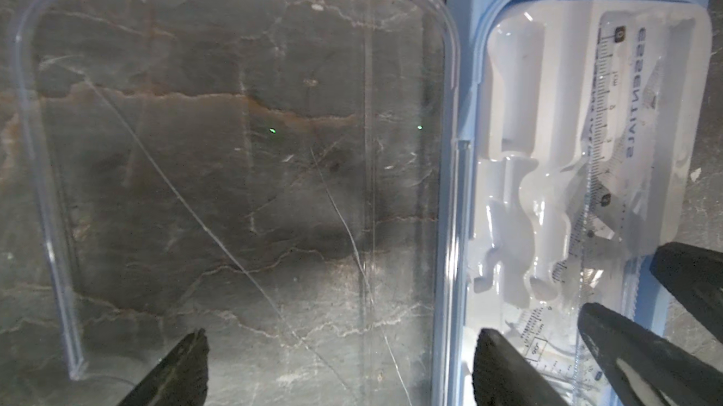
**Question:** Tell me how the hand must move, in its own frame, to be at the lid @ (231, 108). [meters] Return JSON. Use signs: + is right and up and forward.
**Answer:** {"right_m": -0.029, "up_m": 0.054, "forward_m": 0.028}

